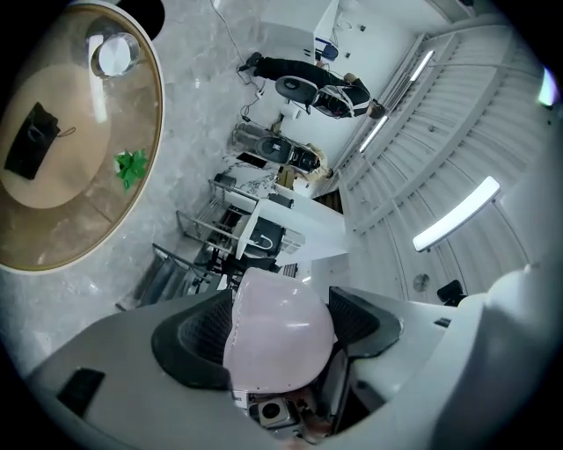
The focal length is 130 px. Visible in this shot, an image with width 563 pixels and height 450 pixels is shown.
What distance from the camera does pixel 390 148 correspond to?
250.4 centimetres

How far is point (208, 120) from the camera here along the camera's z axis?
1.032m

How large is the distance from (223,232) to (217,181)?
0.968 metres

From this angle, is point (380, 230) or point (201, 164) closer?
point (201, 164)

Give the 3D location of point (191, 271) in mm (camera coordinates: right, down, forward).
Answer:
(-887, 450, 1120)

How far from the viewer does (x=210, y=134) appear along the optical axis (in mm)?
1193

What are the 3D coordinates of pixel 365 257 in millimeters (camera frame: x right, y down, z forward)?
(1607, 636, 2310)

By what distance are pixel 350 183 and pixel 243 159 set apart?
126.54 inches

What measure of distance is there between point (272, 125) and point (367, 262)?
14.159 feet

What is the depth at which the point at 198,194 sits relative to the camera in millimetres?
1521

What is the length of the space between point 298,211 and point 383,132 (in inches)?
122.35

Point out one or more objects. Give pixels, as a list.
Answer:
- pale pink rounded container (283, 345)

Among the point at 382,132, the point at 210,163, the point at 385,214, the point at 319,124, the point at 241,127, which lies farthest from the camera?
the point at 319,124

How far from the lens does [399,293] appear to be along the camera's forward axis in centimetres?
138.8

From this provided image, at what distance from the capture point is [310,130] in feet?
13.462

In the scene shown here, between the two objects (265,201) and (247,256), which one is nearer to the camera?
(247,256)

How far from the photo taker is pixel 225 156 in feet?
5.684

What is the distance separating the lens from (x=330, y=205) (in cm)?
407.7
